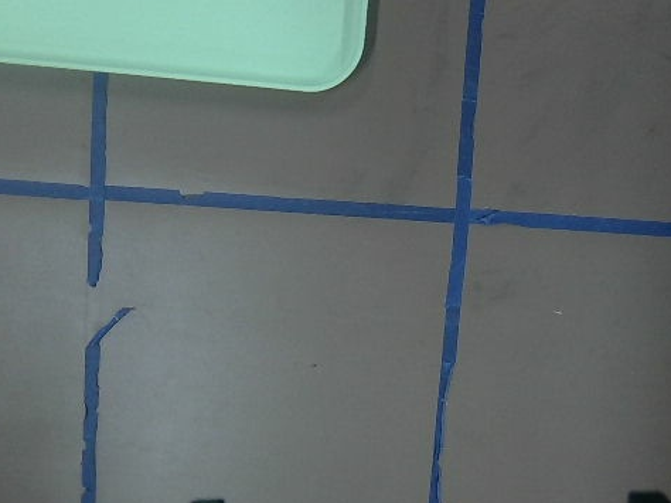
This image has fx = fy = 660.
The camera sees the surface at (528, 275) at a depth of forty-four centimetres.
In this image, the depth of the surface at (599, 108) is roughly forty-three centimetres.
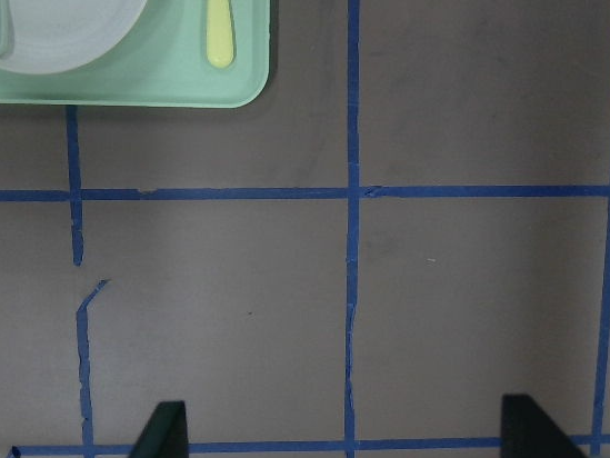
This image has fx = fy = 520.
The camera sees the surface at (557, 302) at a depth of forty-eight centimetres.
In this image, the depth of the surface at (171, 193) is roughly forty-five centimetres.
